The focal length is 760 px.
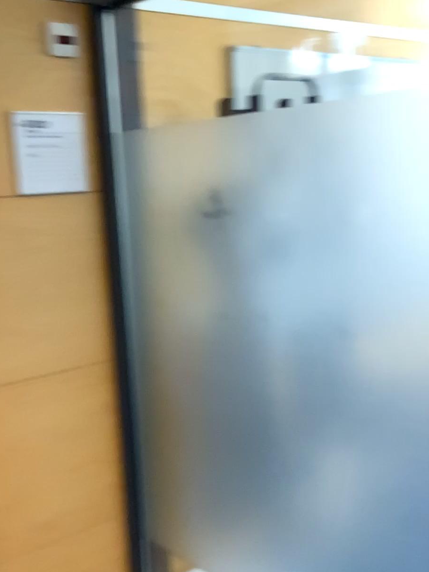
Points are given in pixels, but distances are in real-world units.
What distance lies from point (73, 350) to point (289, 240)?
756 millimetres

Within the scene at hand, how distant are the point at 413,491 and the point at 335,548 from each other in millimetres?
298

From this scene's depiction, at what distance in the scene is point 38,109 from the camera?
2014 millimetres

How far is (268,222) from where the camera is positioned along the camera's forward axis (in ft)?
5.86

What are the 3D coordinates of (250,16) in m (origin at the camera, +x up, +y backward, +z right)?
(0.87, -2.52, 0.12)

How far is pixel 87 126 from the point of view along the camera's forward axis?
212cm

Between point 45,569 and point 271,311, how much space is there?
103cm

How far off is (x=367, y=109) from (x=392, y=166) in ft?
0.42

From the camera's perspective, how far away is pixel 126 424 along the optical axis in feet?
7.50

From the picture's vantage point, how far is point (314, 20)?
8.89 ft

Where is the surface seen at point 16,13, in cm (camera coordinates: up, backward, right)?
(69, -195, -50)

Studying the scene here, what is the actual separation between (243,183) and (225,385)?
53 centimetres

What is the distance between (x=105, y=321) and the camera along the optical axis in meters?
2.22

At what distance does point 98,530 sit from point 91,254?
32.9 inches

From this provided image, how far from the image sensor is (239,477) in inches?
78.4

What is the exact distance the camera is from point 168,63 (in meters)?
2.27

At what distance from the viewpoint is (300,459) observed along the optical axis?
181 centimetres

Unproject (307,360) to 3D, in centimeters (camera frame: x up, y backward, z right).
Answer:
(-17, -175, 21)
